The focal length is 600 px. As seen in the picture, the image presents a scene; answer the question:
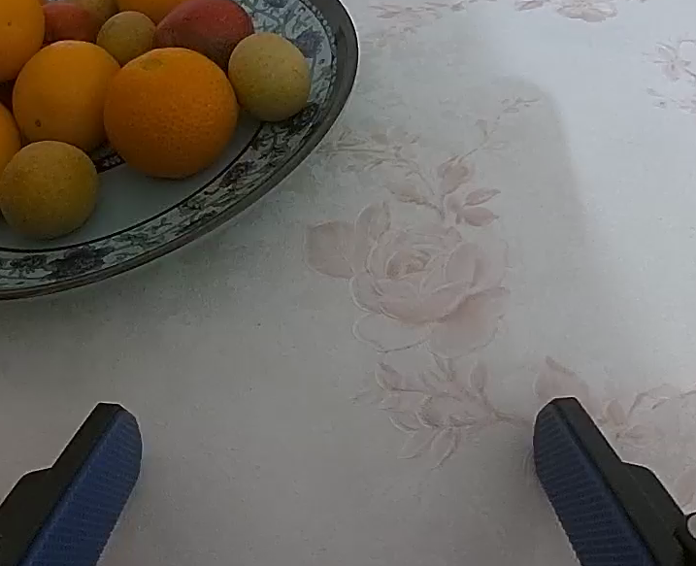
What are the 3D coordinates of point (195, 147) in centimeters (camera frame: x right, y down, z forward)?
(-3.8, -3.4, 14.5)

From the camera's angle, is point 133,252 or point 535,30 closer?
point 133,252

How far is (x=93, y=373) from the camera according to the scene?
5.14 inches

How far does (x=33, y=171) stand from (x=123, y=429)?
72 millimetres

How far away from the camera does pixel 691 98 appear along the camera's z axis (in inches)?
7.27

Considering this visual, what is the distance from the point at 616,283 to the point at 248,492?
0.102 meters

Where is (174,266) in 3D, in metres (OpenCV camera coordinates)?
(-0.044, -0.004, 0.148)

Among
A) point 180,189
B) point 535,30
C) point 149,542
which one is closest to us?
point 149,542

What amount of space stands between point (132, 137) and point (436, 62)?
0.110 m

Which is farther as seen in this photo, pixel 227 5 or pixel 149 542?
pixel 227 5

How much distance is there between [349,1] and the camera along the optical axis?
22.4 centimetres

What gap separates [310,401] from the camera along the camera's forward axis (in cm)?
12.7

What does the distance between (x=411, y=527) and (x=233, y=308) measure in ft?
0.214

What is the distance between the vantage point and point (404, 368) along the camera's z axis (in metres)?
0.132

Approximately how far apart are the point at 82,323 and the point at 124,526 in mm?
53

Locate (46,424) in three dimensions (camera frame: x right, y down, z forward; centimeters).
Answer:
(-6.9, 3.3, 12.2)

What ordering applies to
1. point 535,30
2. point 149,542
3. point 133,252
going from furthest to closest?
point 535,30 > point 133,252 > point 149,542

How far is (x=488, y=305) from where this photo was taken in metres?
0.141

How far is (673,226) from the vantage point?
151 mm

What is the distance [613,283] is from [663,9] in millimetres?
165

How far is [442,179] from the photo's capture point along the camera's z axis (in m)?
0.164

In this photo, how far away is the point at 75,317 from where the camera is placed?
0.139 meters

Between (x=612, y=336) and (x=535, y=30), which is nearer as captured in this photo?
(x=612, y=336)
